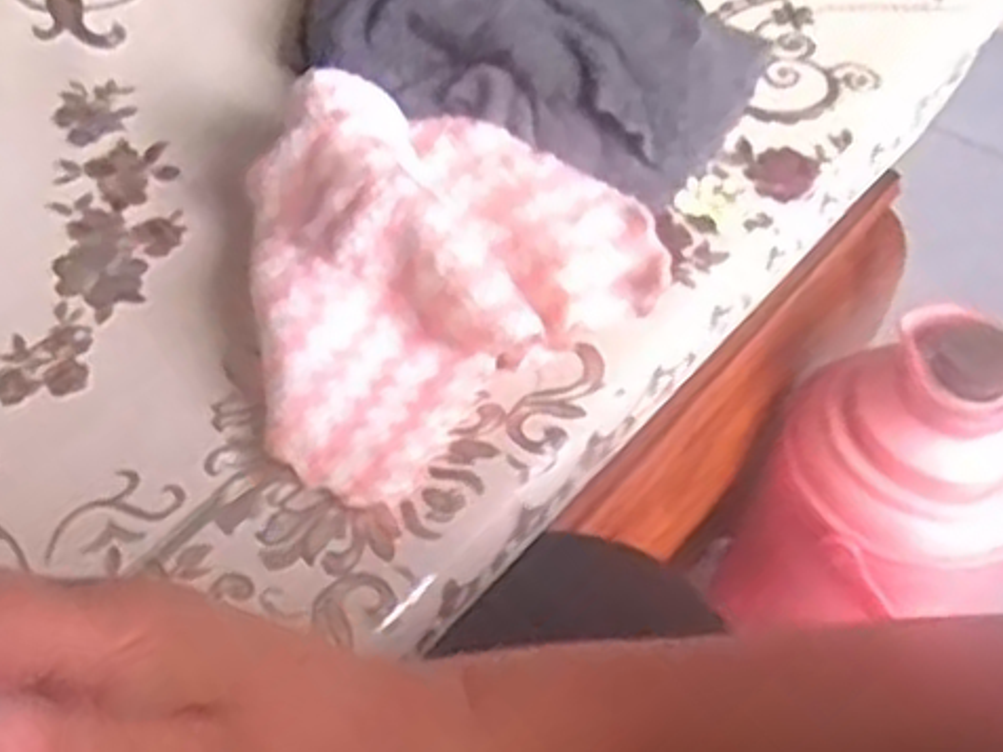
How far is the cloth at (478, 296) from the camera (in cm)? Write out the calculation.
Endpoints: (347, 72), (347, 508)
Physical size ≈ 15.9 cm
Apparent size = 508 - 72 = 436 px
Focal length ≈ 1340 px
Distance from the camera = focal length × physical size / apparent size = 1340 × 15.9 / 436 = 48.9 cm
